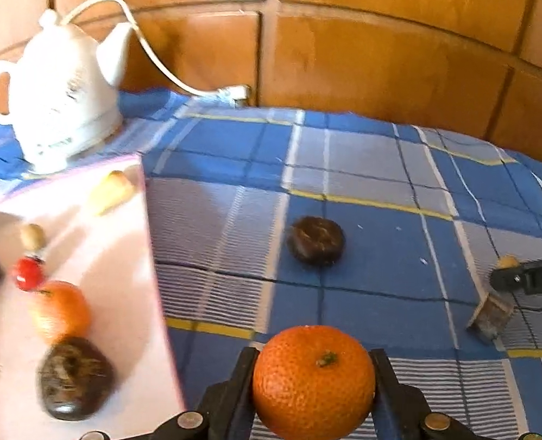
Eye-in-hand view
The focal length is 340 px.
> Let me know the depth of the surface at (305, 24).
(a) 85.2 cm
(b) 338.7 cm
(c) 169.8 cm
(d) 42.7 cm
(d)
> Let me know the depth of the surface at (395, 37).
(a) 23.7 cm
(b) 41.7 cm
(b)
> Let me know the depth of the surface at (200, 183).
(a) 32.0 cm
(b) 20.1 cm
(a)
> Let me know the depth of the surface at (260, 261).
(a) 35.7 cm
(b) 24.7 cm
(b)
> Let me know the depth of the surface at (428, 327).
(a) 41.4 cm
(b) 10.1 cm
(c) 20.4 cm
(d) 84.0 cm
(c)
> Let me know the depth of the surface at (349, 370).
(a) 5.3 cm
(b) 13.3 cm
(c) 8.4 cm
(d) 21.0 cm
(c)
